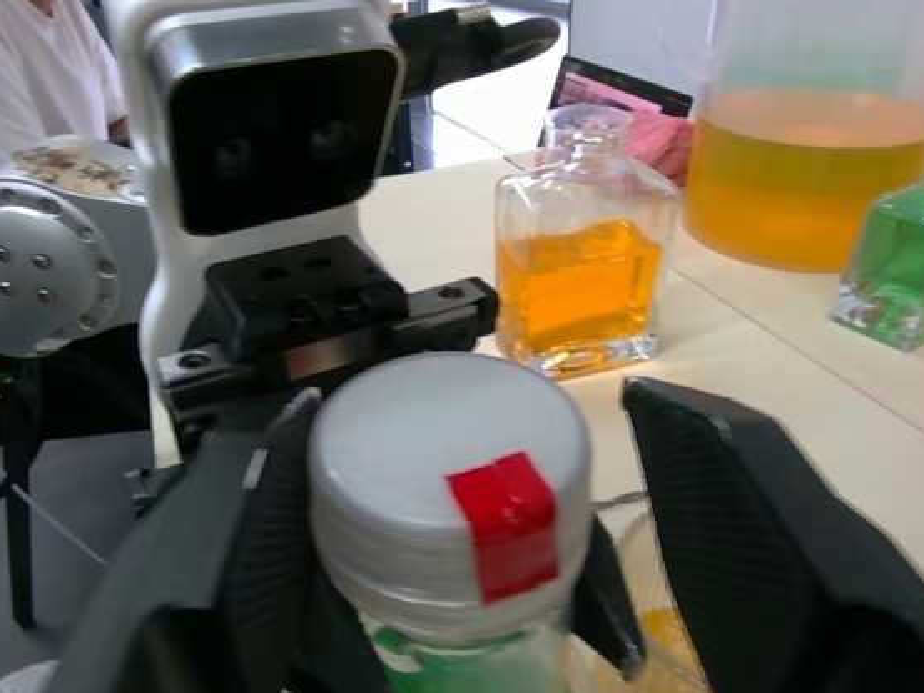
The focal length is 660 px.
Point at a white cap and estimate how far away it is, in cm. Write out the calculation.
Position in the image: (420, 419)
Edges: (449, 353), (449, 640)
Span in the image = 640 - 353 = 287 px
Real span ~ 4.3 cm
Distance from the camera = focal length * real span / span in the image = 660 * 4.3 / 287 = 9.9 cm
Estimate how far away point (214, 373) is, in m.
0.130
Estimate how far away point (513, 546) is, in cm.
7.9
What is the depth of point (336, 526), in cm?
8.4
